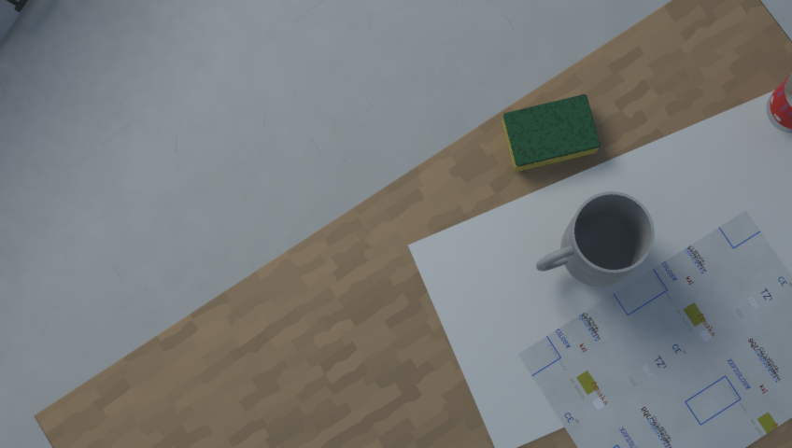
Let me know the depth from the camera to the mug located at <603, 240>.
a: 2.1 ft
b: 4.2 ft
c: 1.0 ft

b

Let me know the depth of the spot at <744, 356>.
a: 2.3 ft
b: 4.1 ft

b

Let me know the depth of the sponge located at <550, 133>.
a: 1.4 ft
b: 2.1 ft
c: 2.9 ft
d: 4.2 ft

d

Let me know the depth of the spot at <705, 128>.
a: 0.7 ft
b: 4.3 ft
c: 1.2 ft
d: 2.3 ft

b

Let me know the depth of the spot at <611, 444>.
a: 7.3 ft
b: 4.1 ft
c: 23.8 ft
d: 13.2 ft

b

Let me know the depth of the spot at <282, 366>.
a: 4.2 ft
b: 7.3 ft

a

